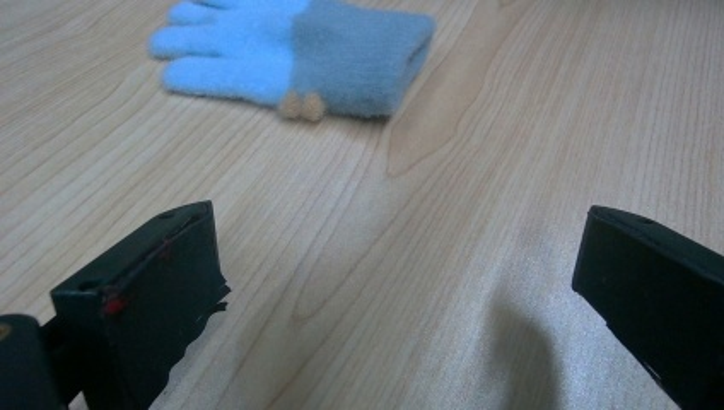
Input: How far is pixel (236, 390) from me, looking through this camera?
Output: roughly 9cm
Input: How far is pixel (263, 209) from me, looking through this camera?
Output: roughly 13cm
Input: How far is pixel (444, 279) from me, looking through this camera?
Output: roughly 11cm
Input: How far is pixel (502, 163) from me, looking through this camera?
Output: roughly 14cm
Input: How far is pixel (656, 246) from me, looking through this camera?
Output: roughly 7cm
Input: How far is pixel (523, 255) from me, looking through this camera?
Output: roughly 11cm
